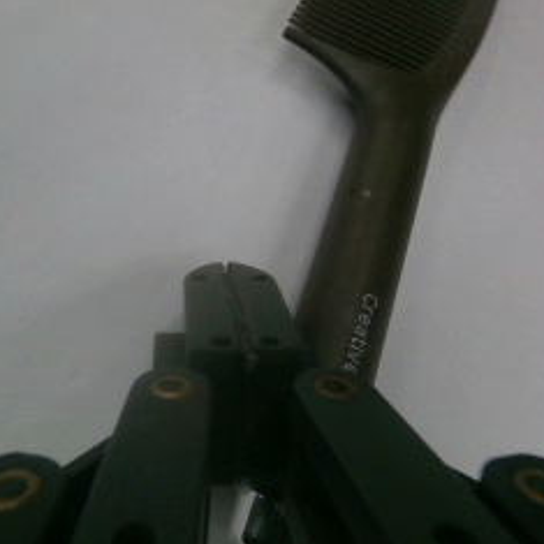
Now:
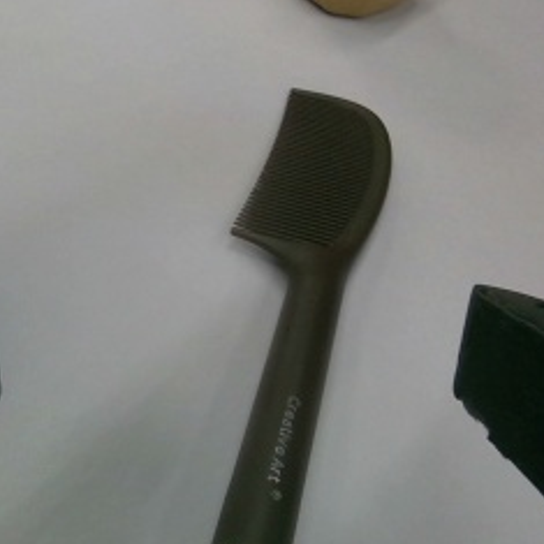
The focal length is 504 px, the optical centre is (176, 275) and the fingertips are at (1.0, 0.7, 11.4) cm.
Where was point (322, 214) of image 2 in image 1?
[410, 26]
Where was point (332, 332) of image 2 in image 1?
[412, 197]
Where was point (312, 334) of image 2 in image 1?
[389, 200]
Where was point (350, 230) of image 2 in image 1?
[446, 55]
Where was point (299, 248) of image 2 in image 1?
[376, 73]
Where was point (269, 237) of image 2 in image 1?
[337, 49]
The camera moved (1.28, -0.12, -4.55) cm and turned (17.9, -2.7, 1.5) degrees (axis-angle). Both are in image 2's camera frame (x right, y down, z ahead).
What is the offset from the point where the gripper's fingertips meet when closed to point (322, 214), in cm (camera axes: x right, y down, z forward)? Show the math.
Match in image 1: (410, 26)
Lens distortion: small
With the camera's turn undone = (410, 26) rotated by (-17.9, 2.7, -1.5) degrees = (411, 192)
Parallax in x = 411 - 322 = 89 px
Pixels from centre = 411 - 176 = 235 px
Depth = (focal length * move right - pixels from centre * move ahead) / parallax = (504 * 1.28 - 235 * (-4.55)) / 89 = (645.12 - (-1069.25)) / 89 = 1714.37 / 89 = 19.3 cm
Right of the camera = (x - centre x) * depth / focal length = (322 - 176) * 19.3 / 504 = 5.6 cm
Down from the camera = (y - centre y) * depth / focal length = (214 - 275) * 19.3 / 504 = -2.3 cm
Offset = (right, down, depth) - fingertips = (5.6, -2.3, 19.3) - (1.0, 0.7, 11.4) = (4.6, -3.0, 7.9) cm
If I closed now, would that point be between the fingertips? no
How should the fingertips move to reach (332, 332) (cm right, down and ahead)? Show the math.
Match in image 1: (412, 197)
Lens distortion: small
With the camera's turn undone = (412, 197) rotated by (-17.9, 2.7, -1.5) degrees = (441, 349)
Parallax in x = 441 - 332 = 109 px
Pixels from centre = 441 - 176 = 265 px
Depth = (focal length * move right - pixels from centre * move ahead) / parallax = (504 * 1.28 - 265 * (-4.55)) / 109 = (645.12 - (-1205.75)) / 109 = 1850.87 / 109 = 17.0 cm
Right of the camera = (x - centre x) * depth / focal length = (332 - 176) * 17.0 / 504 = 5.3 cm
Down from the camera = (y - centre y) * depth / focal length = (332 - 275) * 17.0 / 504 = 1.9 cm
Offset = (right, down, depth) - fingertips = (5.3, 1.9, 17.0) - (1.0, 0.7, 11.4) = (4.3, 1.2, 5.6) cm
If I closed now, would that point be between the fingertips? no
